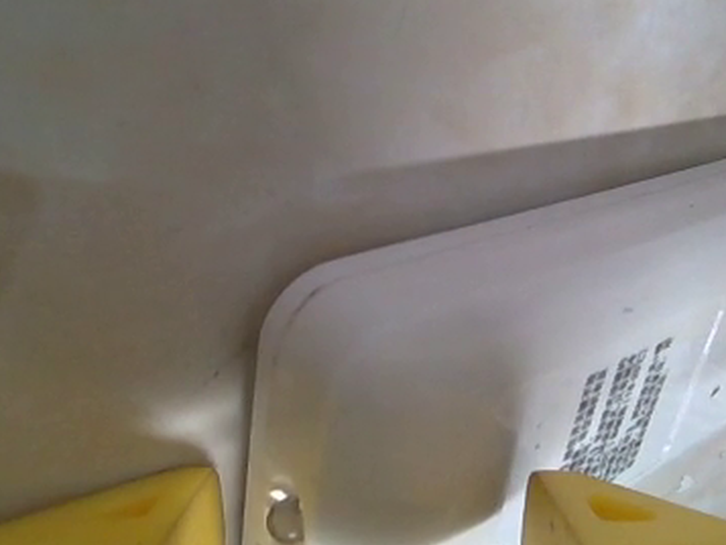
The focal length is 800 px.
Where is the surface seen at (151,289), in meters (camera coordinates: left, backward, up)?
(0.020, -0.076, -0.002)

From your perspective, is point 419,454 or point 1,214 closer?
point 1,214

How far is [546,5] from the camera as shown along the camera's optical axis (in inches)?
3.54

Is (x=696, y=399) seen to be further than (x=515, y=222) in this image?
Yes

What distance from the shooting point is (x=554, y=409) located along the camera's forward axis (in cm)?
9.7

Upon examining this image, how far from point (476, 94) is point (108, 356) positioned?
0.049 m

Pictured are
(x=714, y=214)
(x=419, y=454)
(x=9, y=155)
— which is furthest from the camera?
(x=714, y=214)

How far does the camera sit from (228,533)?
0.332ft

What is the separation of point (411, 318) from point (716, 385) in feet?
0.241

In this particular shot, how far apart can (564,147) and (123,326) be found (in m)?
0.061

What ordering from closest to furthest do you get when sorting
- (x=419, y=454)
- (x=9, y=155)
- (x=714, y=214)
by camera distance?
(x=9, y=155), (x=419, y=454), (x=714, y=214)

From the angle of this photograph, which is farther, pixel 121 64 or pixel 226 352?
pixel 226 352

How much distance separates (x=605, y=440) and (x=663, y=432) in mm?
19

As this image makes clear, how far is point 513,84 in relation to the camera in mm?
93

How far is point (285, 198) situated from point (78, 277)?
0.071 ft

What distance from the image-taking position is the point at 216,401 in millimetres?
89

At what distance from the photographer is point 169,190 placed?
0.072m

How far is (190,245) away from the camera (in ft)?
0.251

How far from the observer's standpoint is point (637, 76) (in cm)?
10.7

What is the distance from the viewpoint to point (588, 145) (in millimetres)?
108

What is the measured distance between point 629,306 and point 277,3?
5.7 cm

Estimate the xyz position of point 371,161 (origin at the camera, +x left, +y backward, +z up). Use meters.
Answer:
(-0.001, -0.085, 0.012)

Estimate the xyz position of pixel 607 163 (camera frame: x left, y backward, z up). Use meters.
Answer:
(-0.035, -0.113, 0.016)
